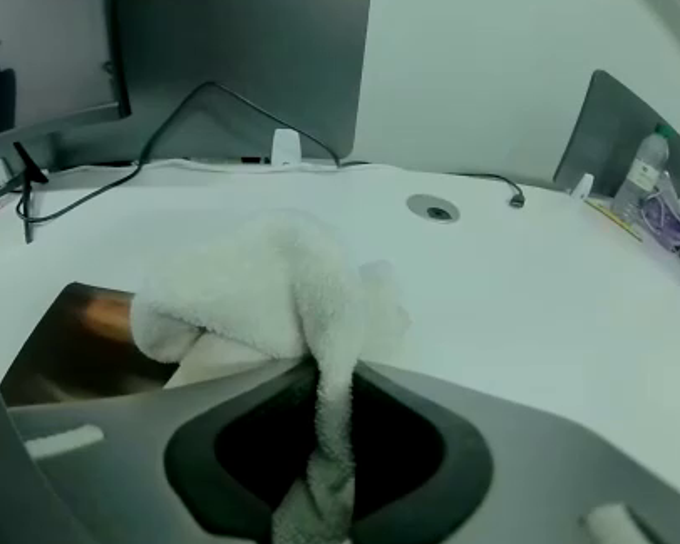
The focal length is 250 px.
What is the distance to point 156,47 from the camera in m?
0.176

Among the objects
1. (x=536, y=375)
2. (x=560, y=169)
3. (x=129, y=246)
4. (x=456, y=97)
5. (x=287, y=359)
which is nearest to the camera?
(x=287, y=359)

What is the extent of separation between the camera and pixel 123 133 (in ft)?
0.803

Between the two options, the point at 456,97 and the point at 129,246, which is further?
the point at 456,97

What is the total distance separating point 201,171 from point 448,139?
49.6cm

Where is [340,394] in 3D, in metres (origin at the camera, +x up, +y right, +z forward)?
(-0.052, 0.000, 0.102)

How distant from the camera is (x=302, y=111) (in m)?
0.250

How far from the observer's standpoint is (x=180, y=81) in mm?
209

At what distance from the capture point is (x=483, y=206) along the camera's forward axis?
0.909 ft

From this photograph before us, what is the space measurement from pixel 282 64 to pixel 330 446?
0.322m

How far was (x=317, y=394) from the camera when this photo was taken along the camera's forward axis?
10.3cm

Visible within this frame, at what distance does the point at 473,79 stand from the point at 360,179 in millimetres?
386

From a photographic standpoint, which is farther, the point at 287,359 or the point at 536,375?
the point at 536,375

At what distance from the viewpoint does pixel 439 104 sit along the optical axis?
1.414 feet

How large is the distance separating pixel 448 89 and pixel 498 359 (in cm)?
51.7

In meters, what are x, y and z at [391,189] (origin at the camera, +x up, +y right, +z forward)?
(0.098, 0.062, 0.286)

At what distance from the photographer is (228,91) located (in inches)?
8.72
